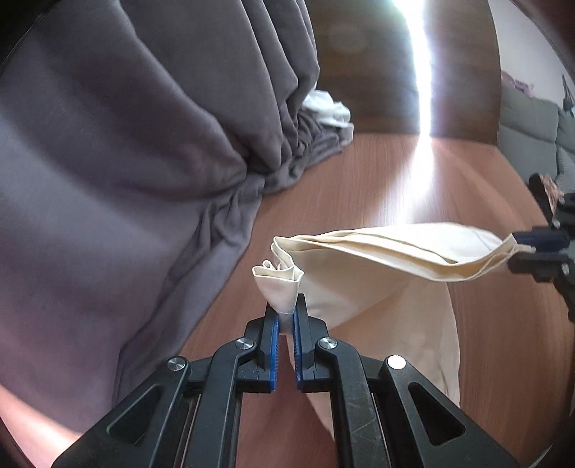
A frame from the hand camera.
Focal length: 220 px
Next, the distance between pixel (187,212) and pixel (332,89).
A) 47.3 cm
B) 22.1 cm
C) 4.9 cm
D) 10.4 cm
A

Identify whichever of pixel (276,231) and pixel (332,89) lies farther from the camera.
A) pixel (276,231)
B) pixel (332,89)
B

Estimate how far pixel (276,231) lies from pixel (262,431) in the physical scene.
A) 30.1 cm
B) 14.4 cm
A

